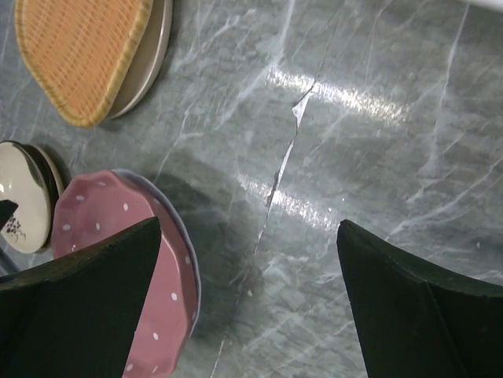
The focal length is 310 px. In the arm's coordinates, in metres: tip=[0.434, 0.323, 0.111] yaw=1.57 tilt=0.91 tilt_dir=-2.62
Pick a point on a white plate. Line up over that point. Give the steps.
White plate: at (128, 175)
Spot straight below the gripper: (319, 199)
Gap right in the image ≈ -0.161 m
Gap up in the image ≈ 0.013 m
Image right, in the arm's axes = (cos(yaw), sin(yaw)) = (cos(1.57), sin(1.57)) = (0.001, 1.000)
Image up, in the arm's axes = (-sin(yaw), cos(yaw)) = (-1.000, 0.001)
Move = gap right × image right + gap up × image up = -0.161 × (0.001, 1.000) + 0.013 × (-1.000, 0.001) = (-0.013, -0.161) m
New position = tip + move = (0.434, 0.323) + (-0.013, -0.161) = (0.421, 0.162) m
Length of the move = √((-0.013)² + (-0.161)²) = 0.162 m
Lined up before the move (within 0.02 m)? 0.162 ≥ 0.02, so no
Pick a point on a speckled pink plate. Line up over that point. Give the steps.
Speckled pink plate: at (100, 204)
Spot straight below the gripper: (319, 199)
Gap right in the image ≈ -0.198 m
Gap up in the image ≈ -0.016 m
Image right, in the arm's axes = (cos(yaw), sin(yaw)) = (cos(1.57), sin(1.57)) = (0.001, 1.000)
Image up, in the arm's axes = (-sin(yaw), cos(yaw)) = (-1.000, 0.001)
Move = gap right × image right + gap up × image up = -0.198 × (0.001, 1.000) + (-0.016) × (-1.000, 0.001) = (0.016, -0.198) m
New position = tip + move = (0.434, 0.323) + (0.016, -0.198) = (0.450, 0.125) m
Length of the move = √(0.016² + (-0.198)²) = 0.199 m
Lined up before the move (within 0.02 m)? 0.199 ≥ 0.02, so no
